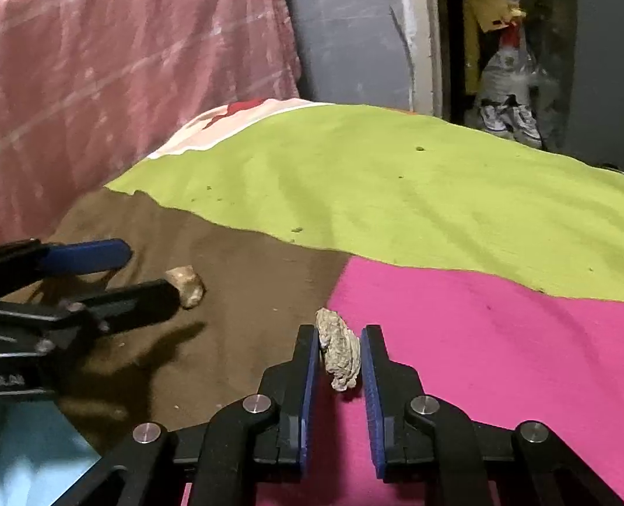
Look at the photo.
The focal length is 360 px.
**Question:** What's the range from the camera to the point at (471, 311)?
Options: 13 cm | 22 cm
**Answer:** 13 cm

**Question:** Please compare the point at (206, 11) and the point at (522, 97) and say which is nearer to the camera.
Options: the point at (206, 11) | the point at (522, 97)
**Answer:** the point at (206, 11)

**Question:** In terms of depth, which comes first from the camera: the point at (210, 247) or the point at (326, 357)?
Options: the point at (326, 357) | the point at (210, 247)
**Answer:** the point at (326, 357)

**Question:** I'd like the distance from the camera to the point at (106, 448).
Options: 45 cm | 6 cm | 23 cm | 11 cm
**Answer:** 11 cm

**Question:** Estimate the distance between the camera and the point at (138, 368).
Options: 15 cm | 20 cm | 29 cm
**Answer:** 15 cm

